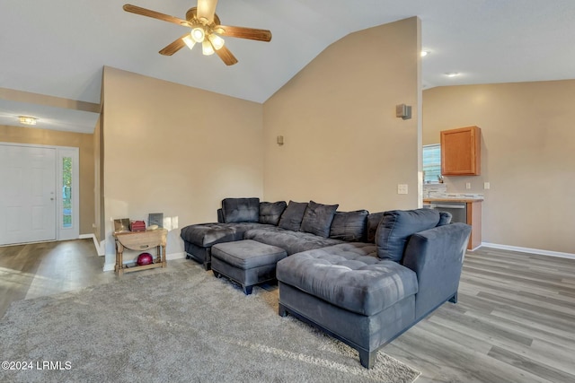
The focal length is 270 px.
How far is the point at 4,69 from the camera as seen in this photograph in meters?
3.56

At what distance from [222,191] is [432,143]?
4.57 meters

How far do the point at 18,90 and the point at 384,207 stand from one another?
5.70 m

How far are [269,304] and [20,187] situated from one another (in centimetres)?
618

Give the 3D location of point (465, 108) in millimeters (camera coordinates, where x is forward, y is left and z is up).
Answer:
(5324, -3549, 1645)

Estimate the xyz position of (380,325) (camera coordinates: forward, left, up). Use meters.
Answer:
(1.80, -0.63, -0.90)

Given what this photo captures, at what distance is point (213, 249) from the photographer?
338cm

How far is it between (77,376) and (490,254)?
5.60 metres

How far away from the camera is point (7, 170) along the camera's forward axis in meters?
5.41

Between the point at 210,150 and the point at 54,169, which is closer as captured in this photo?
the point at 210,150

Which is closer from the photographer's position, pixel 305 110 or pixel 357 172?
pixel 357 172

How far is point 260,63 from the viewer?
439 cm

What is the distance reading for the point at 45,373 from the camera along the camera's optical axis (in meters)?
1.69

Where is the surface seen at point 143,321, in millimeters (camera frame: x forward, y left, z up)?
(2334, 1258, -1137)

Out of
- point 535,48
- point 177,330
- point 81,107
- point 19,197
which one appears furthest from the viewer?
point 19,197

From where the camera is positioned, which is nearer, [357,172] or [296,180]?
[357,172]

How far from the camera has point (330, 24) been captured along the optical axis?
3.73 meters

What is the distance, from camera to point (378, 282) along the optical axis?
5.97 feet

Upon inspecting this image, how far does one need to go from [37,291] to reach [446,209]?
6.24m

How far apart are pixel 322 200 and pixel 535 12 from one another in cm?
323

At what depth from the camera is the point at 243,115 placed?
5.29 metres

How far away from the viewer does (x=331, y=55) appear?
4.27 metres

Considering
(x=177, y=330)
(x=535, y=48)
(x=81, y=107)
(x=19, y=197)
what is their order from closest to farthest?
(x=177, y=330), (x=535, y=48), (x=81, y=107), (x=19, y=197)
